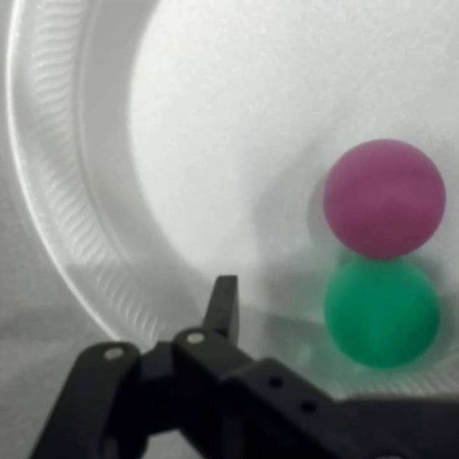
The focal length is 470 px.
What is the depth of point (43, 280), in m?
0.20
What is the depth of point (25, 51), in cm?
15.6
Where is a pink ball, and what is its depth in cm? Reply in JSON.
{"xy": [384, 192], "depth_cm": 14.0}
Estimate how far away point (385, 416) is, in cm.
9.0
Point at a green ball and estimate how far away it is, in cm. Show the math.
Pixel: (381, 305)
Opposite edges: (324, 312), (439, 314)
Apparent size = sqrt((439 - 324)^2 + (314 - 312)^2) = 115 px
Actual size: about 4.0 cm
Depth = focal length * actual size / apparent size = 470 * 4.0 / 115 = 16.3 cm
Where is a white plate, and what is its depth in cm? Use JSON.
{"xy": [189, 106], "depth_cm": 17.2}
